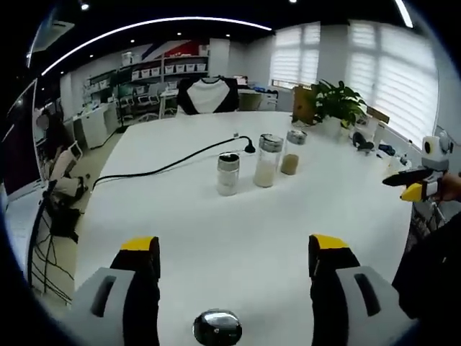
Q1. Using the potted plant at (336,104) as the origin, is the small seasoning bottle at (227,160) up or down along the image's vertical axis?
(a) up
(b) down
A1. (b) down

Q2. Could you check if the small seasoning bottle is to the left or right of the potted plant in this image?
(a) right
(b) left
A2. (b) left

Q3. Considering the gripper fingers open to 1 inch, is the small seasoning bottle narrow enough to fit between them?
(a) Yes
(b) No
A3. (b) No

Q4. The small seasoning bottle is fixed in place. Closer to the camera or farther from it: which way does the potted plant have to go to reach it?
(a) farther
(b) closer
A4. (b) closer

